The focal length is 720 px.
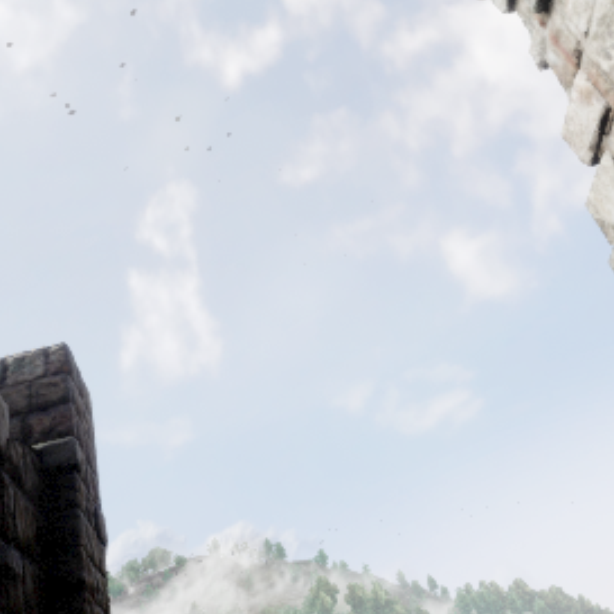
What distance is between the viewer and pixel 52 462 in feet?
21.7

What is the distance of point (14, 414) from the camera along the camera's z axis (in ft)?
22.6

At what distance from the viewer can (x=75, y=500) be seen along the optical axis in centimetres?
655

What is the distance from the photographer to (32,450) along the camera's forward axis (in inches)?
249
